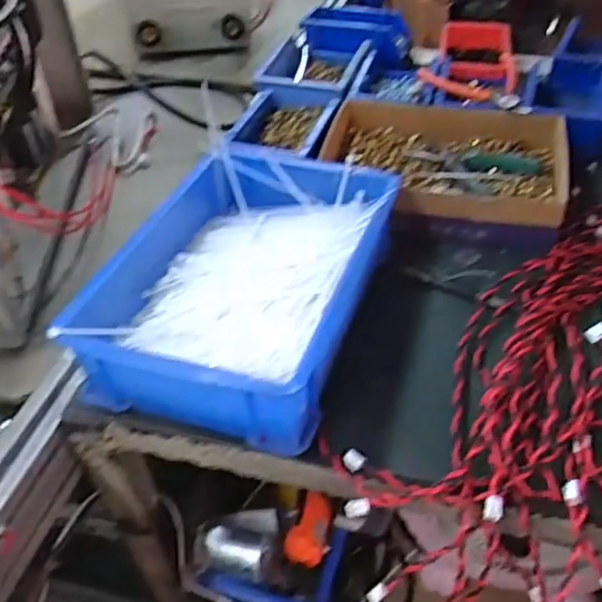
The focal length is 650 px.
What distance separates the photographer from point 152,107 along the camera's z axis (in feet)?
3.003

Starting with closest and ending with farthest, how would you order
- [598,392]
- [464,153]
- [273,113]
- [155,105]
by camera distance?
[598,392]
[464,153]
[273,113]
[155,105]

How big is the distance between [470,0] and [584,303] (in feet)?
5.813

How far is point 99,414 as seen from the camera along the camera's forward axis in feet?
1.799

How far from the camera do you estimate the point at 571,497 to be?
460mm

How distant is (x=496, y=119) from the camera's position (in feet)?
2.455

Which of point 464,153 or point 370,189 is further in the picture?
point 464,153

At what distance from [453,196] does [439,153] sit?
0.397 feet

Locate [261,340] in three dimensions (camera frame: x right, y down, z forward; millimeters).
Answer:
(-32, 32, 528)

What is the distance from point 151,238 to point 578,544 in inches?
17.03

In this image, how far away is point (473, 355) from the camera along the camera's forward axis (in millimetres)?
566

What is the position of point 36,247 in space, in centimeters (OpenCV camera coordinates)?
(-27.4, -5.7, 68.4)

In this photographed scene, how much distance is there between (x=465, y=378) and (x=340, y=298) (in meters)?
0.127

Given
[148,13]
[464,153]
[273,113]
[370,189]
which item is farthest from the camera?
[148,13]

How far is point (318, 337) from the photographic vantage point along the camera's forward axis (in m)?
0.495

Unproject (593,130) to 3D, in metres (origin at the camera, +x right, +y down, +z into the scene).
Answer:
(0.350, -0.204, 0.748)

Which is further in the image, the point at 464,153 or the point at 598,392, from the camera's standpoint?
the point at 464,153

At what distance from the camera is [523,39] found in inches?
89.00

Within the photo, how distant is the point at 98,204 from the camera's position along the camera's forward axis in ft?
2.644

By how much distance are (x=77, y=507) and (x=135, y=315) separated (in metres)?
0.356

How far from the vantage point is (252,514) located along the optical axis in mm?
797

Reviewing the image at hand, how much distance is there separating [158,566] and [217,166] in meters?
0.449

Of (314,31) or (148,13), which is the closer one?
(314,31)
